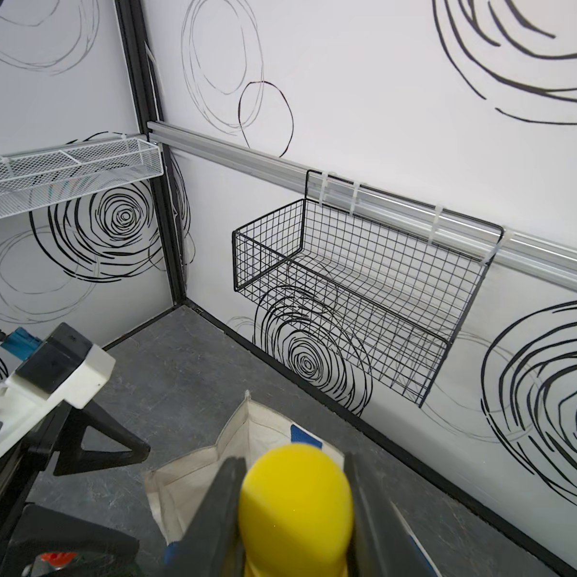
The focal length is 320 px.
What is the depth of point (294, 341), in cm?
72.2
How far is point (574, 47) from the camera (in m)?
0.283
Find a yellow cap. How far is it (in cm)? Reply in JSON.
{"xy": [294, 499], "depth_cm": 7.6}
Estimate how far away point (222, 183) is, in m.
0.665
